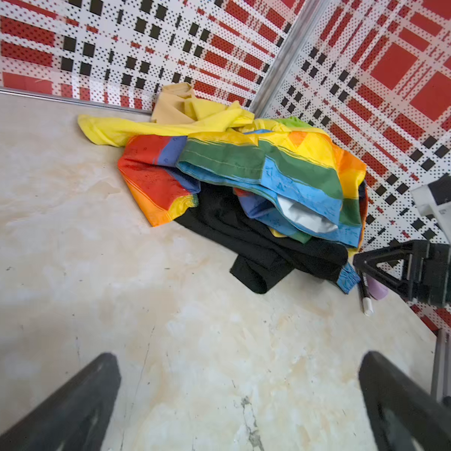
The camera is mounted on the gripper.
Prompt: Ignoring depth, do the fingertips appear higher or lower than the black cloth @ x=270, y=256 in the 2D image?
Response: Lower.

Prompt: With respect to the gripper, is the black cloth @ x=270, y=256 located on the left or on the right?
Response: Right.

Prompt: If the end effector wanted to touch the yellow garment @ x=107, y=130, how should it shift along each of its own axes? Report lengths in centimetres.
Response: Left by 19.7 centimetres, up by 3.2 centimetres, forward by 35.0 centimetres.

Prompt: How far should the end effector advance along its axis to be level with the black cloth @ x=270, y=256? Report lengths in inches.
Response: 11.0 inches.

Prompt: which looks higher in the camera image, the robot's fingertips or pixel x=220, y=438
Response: The robot's fingertips.

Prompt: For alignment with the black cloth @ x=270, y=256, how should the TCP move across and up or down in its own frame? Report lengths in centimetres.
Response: Right by 5.5 centimetres, down by 13.8 centimetres.

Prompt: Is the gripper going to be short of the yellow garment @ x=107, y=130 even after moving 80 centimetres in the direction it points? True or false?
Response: False.

